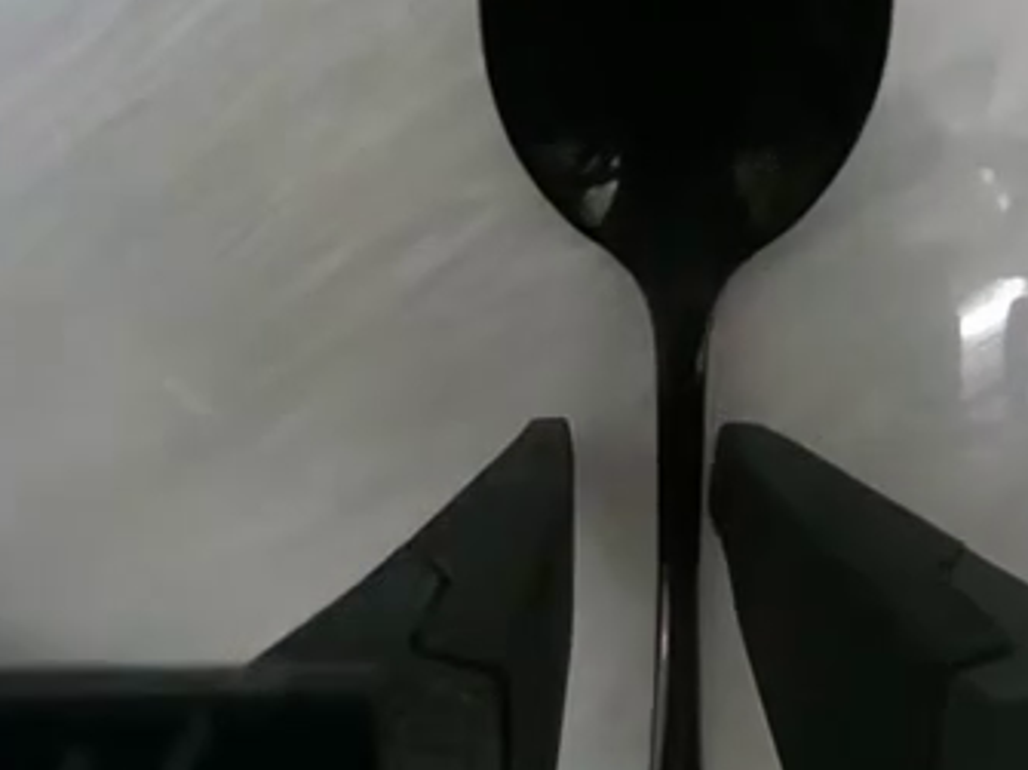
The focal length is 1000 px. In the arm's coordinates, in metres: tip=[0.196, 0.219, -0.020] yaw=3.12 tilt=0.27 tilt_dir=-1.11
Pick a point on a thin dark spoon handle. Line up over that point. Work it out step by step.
Thin dark spoon handle: at (673, 740)
Spot straight below the gripper: (656, 461)
Offset right in the image ≈ 0.003 m
Offset up in the image ≈ -0.026 m
Image right, in the arm's axes = (cos(yaw), sin(yaw)) = (cos(3.12), sin(3.12)) = (-1.000, 0.022)
Image up, in the arm's axes = (-sin(yaw), cos(yaw)) = (-0.022, -1.000)
Move = offset right · image right + offset up · image up = 0.003 · (-1.000, 0.022) + (-0.026) · (-0.022, -1.000) = (-0.002, 0.026) m
New position = tip + move = (0.196, 0.219) + (-0.002, 0.026) = (0.194, 0.245) m
Length of the move = √((-0.002)² + 0.026²) = 0.026 m
Lined up already (within 0.02 m)? 0.026 ≥ 0.02, so no
